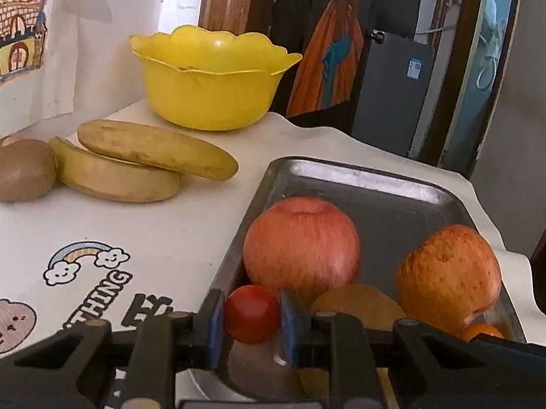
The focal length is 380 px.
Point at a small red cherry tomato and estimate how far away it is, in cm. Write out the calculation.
Location: (250, 309)
Edge pixels: (251, 285), (251, 345)
Apparent size = 345 − 285 = 60 px
Physical size ≈ 2.4 cm
Depth = focal length × physical size / apparent size = 380 × 2.4 / 60 = 15.2 cm
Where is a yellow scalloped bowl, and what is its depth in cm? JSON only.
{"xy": [204, 79], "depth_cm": 38.7}
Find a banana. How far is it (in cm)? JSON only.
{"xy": [139, 144], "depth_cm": 27.4}
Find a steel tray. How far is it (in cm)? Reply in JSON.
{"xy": [394, 210], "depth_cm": 34.6}
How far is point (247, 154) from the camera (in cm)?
42.5
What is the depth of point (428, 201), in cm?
37.1
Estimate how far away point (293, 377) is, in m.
0.168
